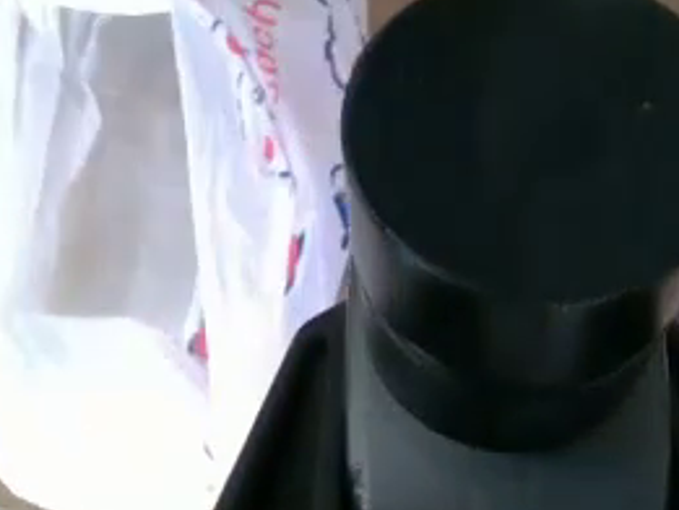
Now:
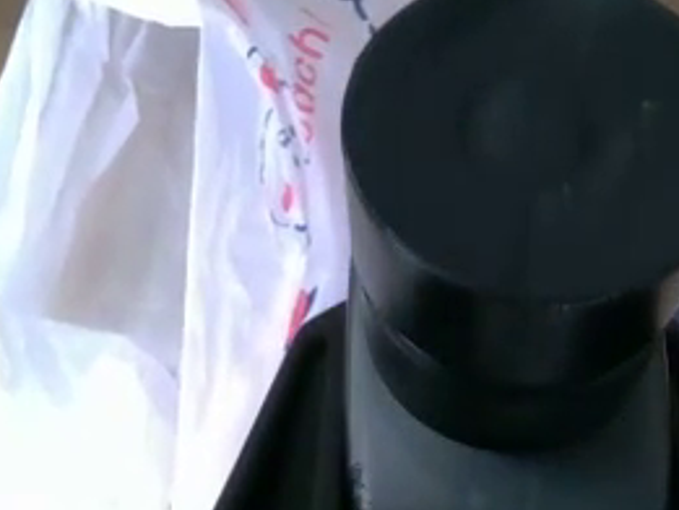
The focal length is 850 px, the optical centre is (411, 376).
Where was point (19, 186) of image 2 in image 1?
[2, 195]
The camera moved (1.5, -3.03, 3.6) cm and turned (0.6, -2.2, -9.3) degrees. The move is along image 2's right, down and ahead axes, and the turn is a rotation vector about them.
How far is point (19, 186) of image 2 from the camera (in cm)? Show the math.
In image 1: (2, 195)
Lens distortion: small
With the camera's turn undone = (2, 195) rotated by (-0.6, 2.2, 9.3) degrees = (75, 147)
Disparity in x = 75 − 19 = 56 px
Pixels from centre = 75 − 411 = -336 px
Depth = (focal length × move right − pixels from centre × move ahead) ÷ disparity = (850 × 1.5 − (-336) × 3.6) ÷ 56 = (1275 − (-1209.6)) ÷ 56 = 2484.6 ÷ 56 = 44.4 cm
